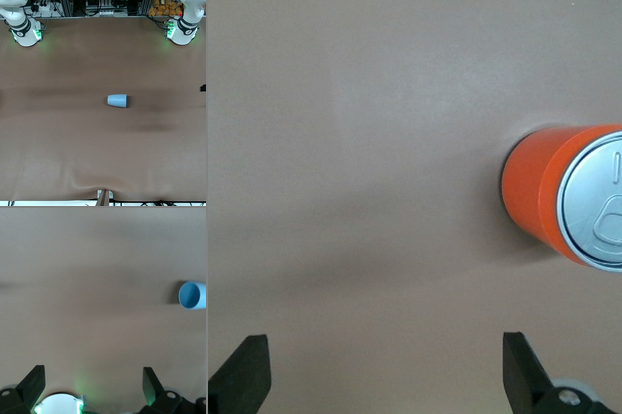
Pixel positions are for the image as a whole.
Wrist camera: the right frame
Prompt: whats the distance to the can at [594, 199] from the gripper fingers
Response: Approximately 0.362m.

